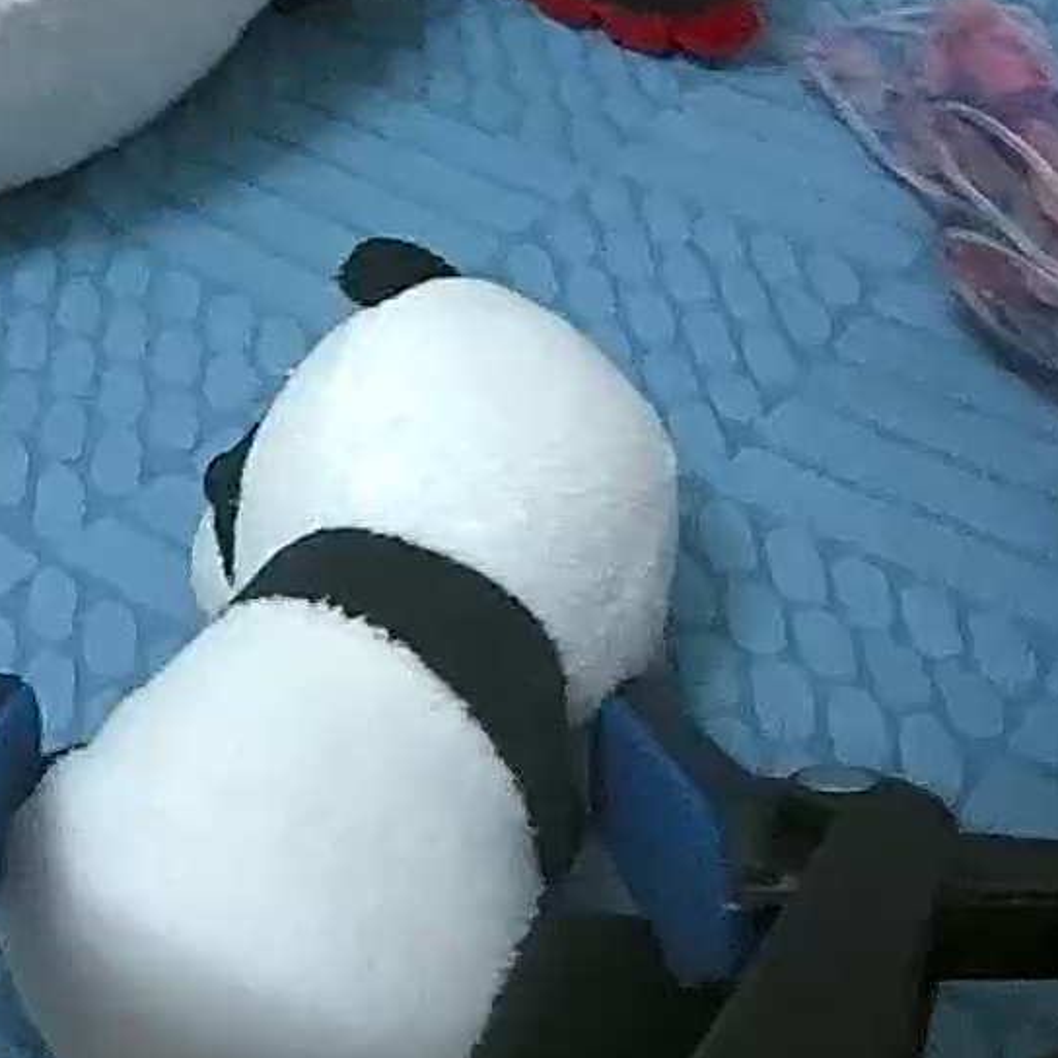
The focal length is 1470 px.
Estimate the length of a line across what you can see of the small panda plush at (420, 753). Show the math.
Physical size ≈ 4.2 cm
Endpoints: (194, 642), (578, 830)
Size in pixels = √((578 − 194)² + (830 − 642)²) = 428 px
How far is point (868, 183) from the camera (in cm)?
26.0
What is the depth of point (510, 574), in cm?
15.0
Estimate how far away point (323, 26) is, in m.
0.303
